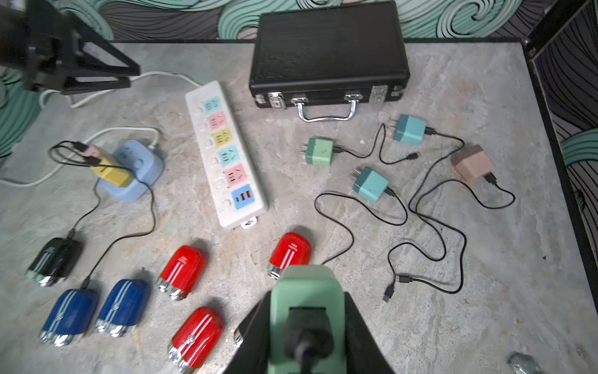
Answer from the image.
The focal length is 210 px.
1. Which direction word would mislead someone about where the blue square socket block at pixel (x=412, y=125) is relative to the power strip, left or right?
left
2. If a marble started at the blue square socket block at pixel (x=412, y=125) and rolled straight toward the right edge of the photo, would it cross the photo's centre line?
no
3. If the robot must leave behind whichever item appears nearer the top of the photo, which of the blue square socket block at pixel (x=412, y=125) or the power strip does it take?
the power strip
